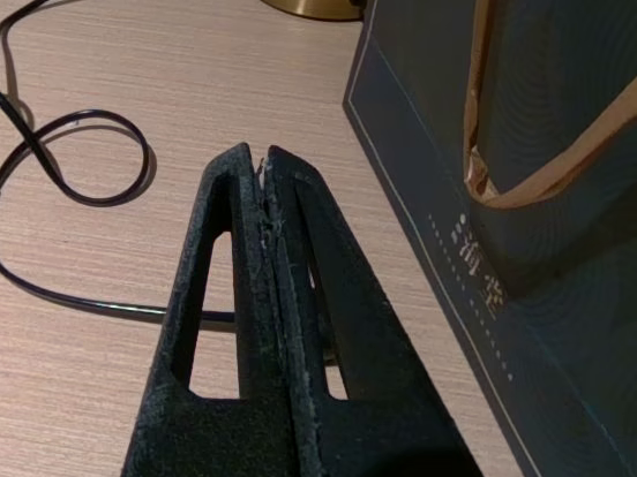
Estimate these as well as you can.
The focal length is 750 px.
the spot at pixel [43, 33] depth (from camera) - 45.6 centimeters
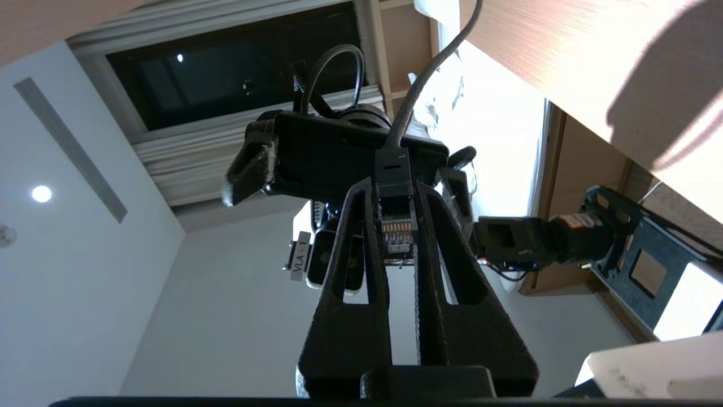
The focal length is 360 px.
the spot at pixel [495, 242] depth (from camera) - 54.6 centimeters
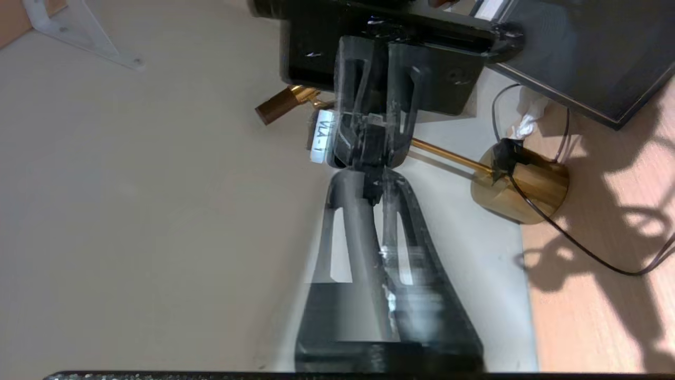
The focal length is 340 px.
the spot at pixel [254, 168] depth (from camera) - 49.9 centimeters
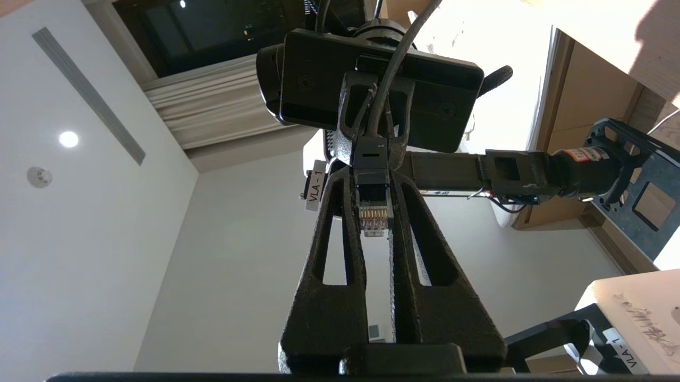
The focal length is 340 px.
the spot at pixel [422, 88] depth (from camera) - 20.5 centimeters
